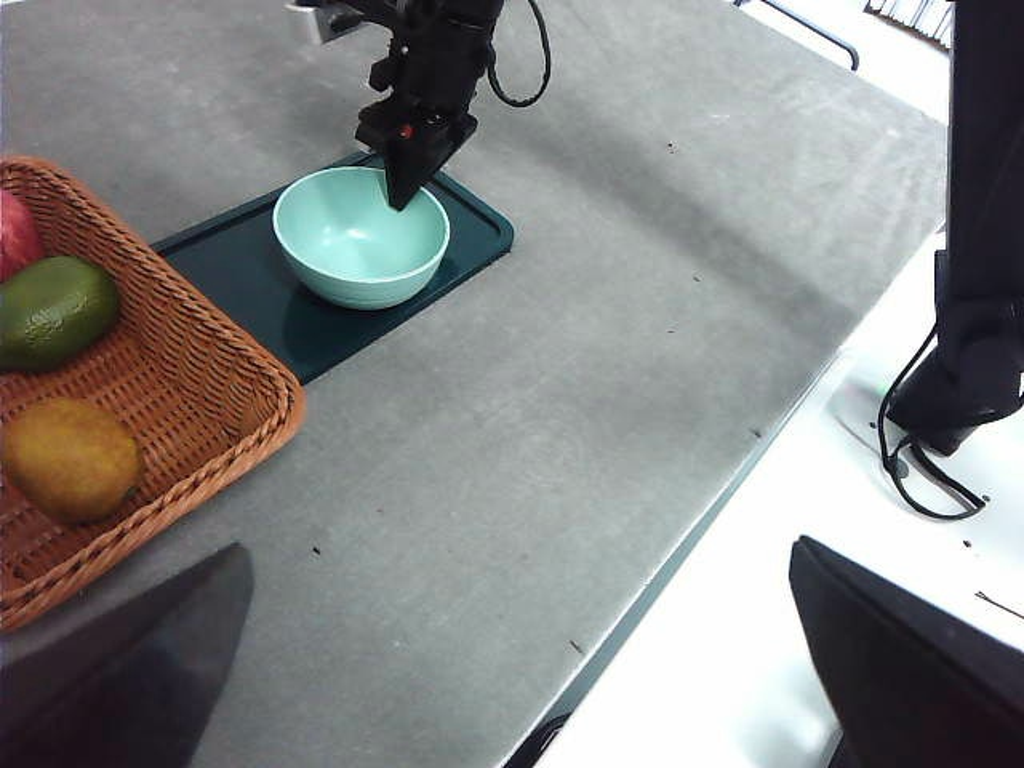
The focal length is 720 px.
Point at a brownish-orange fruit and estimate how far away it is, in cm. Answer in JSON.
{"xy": [68, 461], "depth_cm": 36.8}
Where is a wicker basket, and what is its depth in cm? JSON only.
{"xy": [208, 400], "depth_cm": 44.4}
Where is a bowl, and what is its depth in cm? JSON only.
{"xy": [360, 242], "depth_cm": 56.3}
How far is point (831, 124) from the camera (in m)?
0.843
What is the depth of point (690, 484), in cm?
49.7
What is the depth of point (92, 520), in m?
0.384
